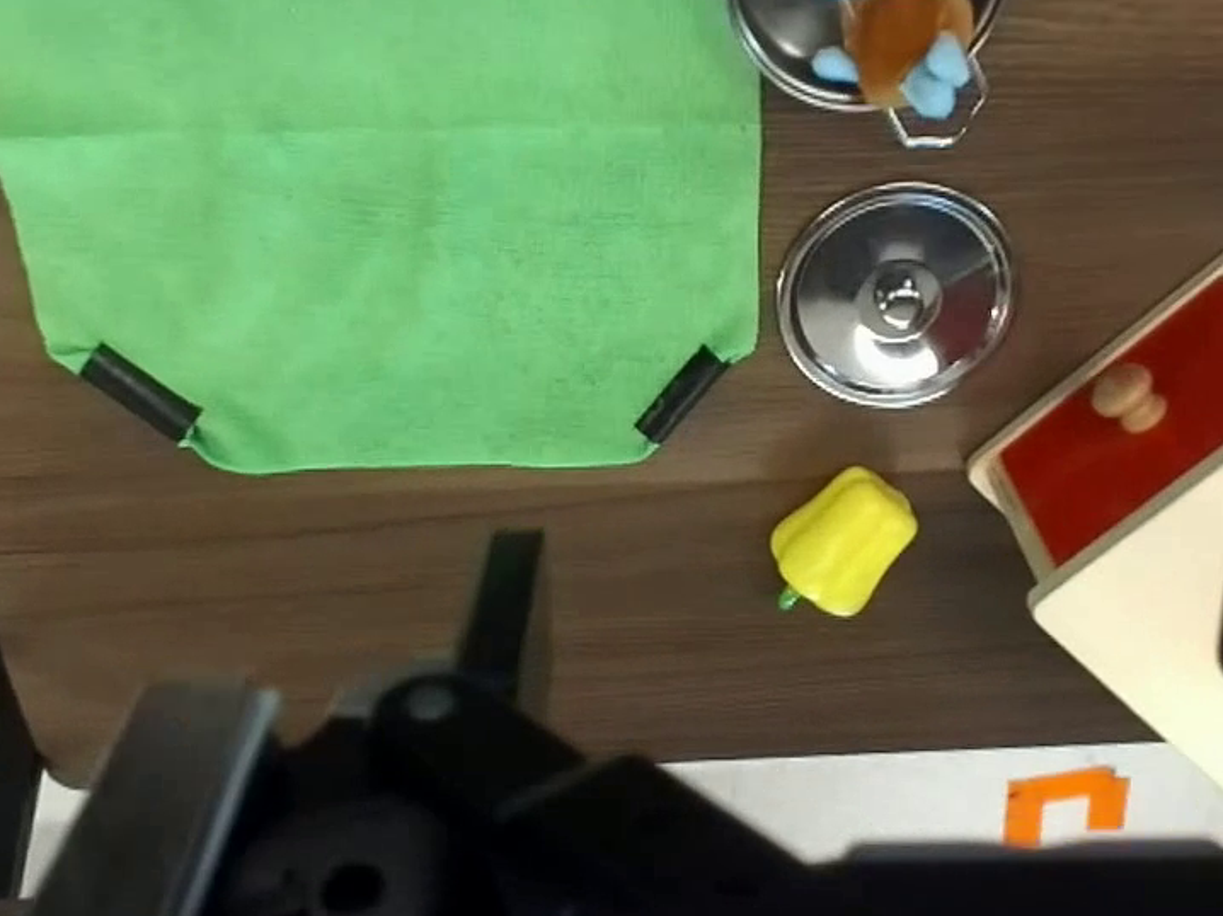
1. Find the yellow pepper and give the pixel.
column 844, row 542
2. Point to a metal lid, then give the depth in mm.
column 896, row 295, 508 millimetres
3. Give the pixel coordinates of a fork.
no fork in this image
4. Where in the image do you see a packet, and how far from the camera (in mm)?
no packet in this image
